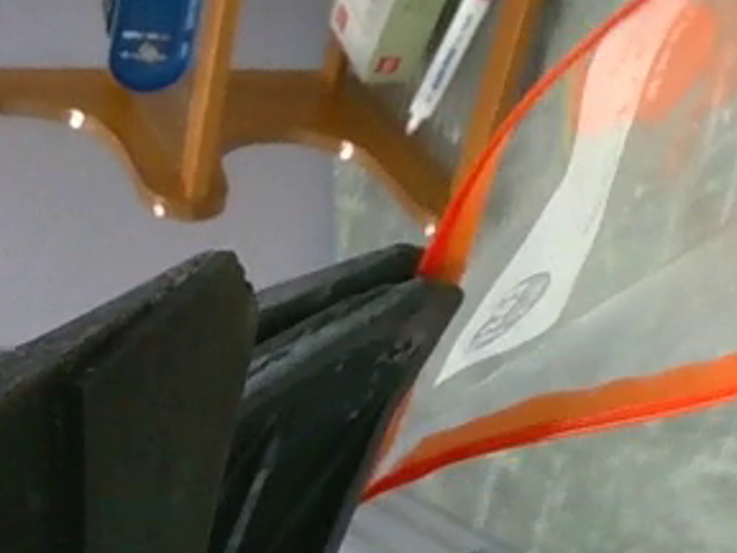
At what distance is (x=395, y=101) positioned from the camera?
64.7 centimetres

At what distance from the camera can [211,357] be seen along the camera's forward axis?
0.144 metres

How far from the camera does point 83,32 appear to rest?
70.6cm

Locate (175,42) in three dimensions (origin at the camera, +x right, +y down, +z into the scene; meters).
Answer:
(-0.092, -0.115, 0.559)

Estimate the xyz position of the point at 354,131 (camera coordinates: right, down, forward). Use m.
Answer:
(-0.007, -0.085, 0.661)

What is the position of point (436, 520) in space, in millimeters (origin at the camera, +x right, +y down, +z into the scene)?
(45, 149, 710)

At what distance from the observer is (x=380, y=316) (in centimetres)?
20.4

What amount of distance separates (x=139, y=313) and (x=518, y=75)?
45.8cm

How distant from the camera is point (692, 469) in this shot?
502 mm

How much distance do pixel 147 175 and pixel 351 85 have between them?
0.545ft

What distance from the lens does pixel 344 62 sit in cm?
70.6

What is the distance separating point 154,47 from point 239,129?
3.71 inches

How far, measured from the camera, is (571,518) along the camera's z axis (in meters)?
0.588

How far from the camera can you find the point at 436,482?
0.706 metres

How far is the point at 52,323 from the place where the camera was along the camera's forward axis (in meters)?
0.727
